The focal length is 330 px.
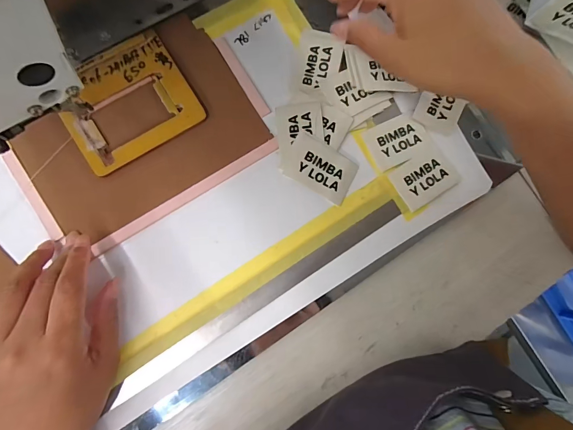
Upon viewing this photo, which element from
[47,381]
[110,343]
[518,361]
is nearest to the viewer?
[47,381]

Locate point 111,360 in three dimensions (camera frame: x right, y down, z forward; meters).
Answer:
(-0.132, 0.110, 0.248)

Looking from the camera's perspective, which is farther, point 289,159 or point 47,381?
point 289,159

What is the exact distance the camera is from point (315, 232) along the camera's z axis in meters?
0.291

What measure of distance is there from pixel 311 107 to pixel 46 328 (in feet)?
0.848

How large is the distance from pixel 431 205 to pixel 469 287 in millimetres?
89

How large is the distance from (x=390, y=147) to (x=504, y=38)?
0.115 meters

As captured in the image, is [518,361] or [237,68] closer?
[237,68]

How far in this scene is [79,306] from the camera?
0.220 m

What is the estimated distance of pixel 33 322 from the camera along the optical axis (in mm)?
210

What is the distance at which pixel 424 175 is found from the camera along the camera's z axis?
0.302 m

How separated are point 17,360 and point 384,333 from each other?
0.901ft

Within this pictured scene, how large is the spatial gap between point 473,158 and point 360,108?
0.119 metres

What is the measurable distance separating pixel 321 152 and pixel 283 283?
0.396 ft

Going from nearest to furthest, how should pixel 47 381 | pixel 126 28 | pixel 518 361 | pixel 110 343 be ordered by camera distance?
1. pixel 47 381
2. pixel 110 343
3. pixel 126 28
4. pixel 518 361

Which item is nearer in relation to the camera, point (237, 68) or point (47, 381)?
point (47, 381)

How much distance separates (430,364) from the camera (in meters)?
0.245

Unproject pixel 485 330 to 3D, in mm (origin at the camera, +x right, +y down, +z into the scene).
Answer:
(188, 108, 310)

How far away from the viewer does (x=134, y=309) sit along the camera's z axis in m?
0.268

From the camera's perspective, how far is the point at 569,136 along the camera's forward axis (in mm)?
223

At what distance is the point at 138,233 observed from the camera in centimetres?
27.6

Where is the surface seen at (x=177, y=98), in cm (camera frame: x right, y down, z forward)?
(-9.5, -10.2, 28.8)

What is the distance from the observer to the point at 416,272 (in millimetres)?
311
